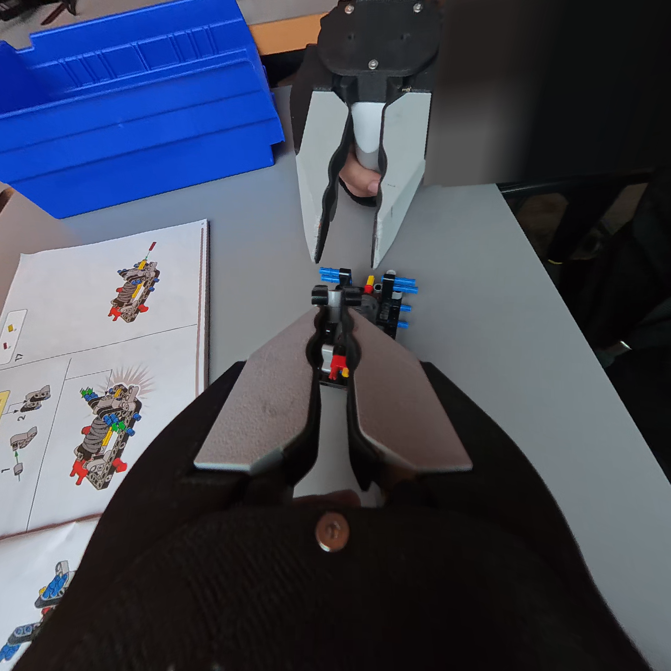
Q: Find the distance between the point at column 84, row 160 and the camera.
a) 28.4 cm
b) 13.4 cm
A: a
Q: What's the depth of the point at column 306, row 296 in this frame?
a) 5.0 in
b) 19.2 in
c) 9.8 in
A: c
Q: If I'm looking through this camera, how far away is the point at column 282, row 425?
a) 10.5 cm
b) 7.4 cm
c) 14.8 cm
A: b
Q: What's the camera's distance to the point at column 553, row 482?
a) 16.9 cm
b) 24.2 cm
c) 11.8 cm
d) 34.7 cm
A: a
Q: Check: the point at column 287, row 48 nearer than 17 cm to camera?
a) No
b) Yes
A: a
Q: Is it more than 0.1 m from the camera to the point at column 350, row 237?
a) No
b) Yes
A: b
